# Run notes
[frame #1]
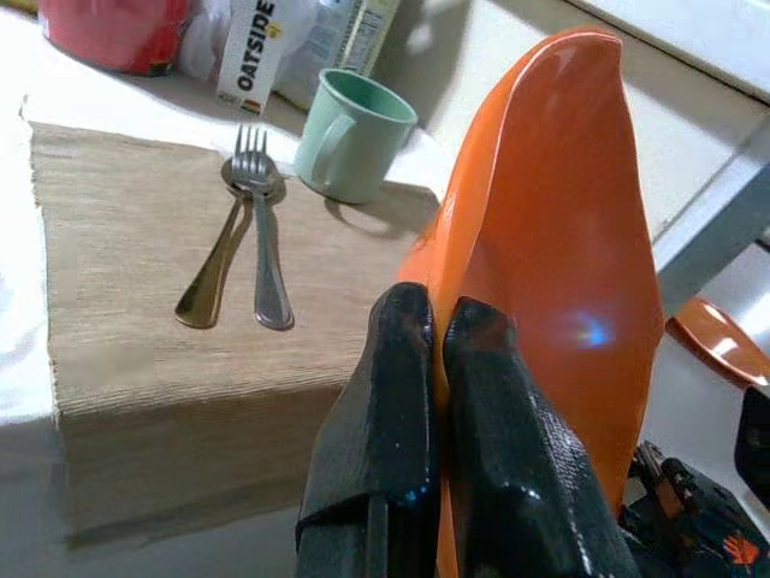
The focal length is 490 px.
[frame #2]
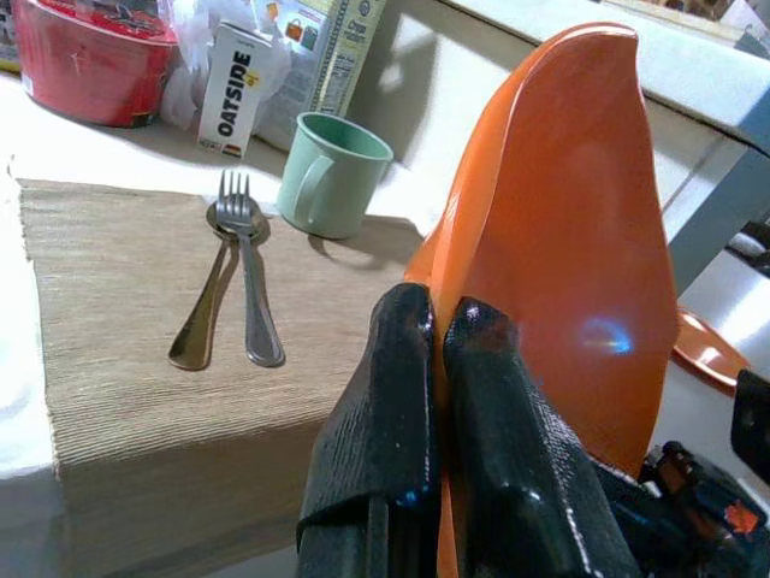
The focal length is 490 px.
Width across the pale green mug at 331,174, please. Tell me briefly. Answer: Around 3.0 inches across.
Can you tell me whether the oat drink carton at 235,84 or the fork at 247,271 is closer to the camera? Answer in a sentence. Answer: It looks like the fork is nearer.
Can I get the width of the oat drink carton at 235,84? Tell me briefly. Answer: Roughly 1.9 inches.
